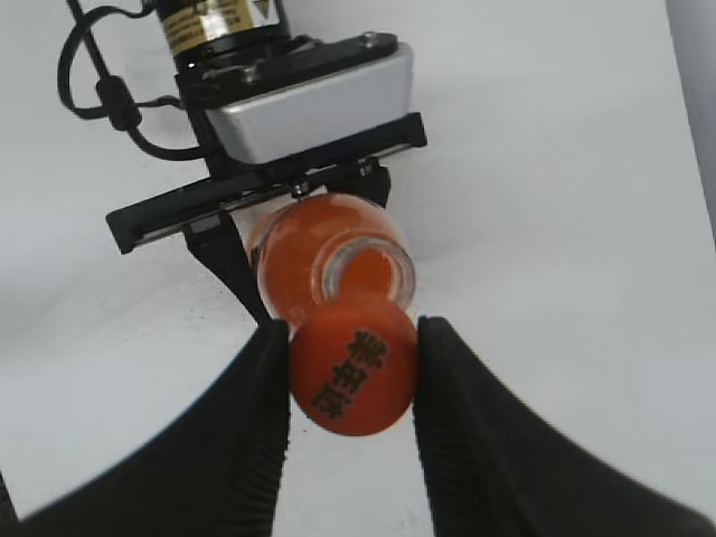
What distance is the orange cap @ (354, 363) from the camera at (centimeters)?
11.2 cm

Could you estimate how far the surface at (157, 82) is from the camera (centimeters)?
35.6 cm

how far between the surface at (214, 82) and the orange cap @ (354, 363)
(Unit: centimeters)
12.0 cm

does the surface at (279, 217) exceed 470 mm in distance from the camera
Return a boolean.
False

